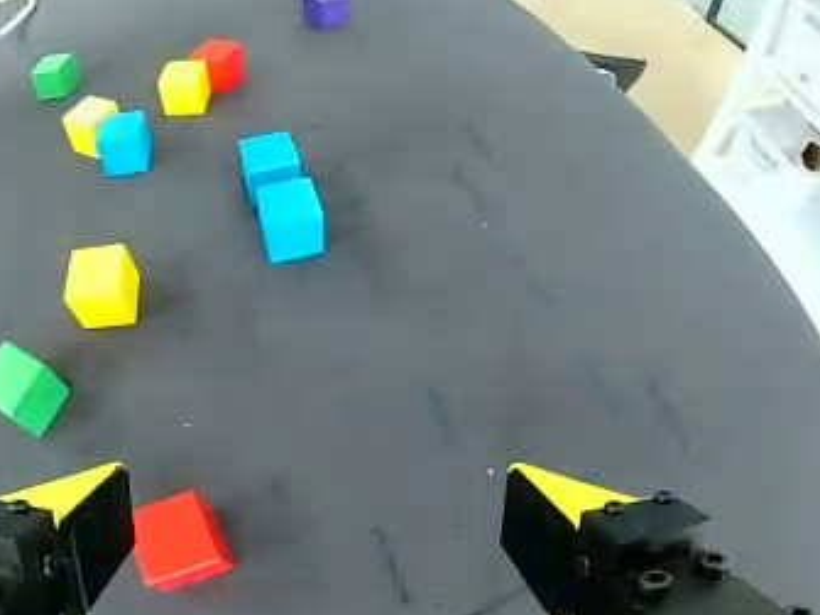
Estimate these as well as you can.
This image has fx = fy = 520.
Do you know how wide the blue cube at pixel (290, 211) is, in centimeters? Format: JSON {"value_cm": 3.2}
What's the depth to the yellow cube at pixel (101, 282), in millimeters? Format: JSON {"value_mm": 231}
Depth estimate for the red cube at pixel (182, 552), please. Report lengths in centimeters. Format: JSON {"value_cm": 16.3}
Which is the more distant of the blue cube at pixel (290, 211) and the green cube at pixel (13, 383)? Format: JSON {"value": "blue cube"}
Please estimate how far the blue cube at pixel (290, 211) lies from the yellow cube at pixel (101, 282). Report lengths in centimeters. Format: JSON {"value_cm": 10.0}
